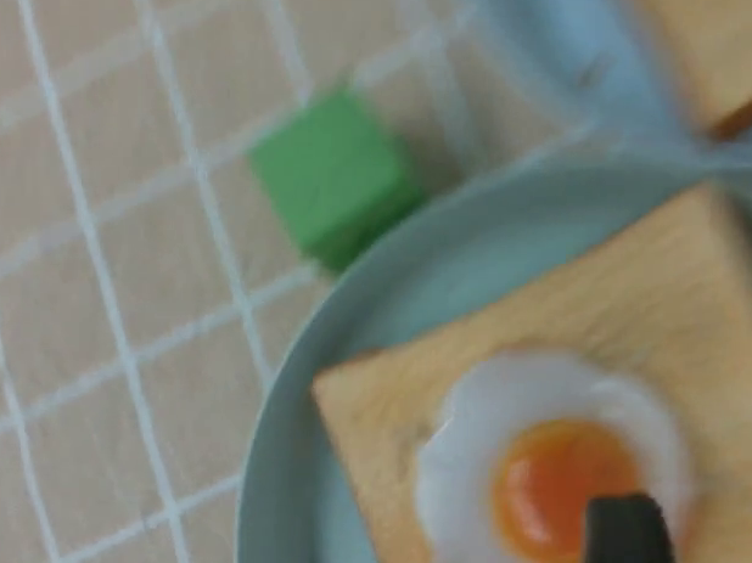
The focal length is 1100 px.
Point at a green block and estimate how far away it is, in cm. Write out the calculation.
Position in the image: (329, 163)
Endpoints: (287, 122), (381, 234)
Apparent size = √((381 − 287)² + (234 − 122)²) = 146 px
Actual size ≈ 4.0 cm
Depth = focal length × actual size ÷ apparent size = 1100 × 4.0 ÷ 146 = 30.1 cm
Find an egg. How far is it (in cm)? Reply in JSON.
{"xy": [556, 437], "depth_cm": 27.6}
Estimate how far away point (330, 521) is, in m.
0.316
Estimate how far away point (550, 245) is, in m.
0.308
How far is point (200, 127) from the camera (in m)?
0.352
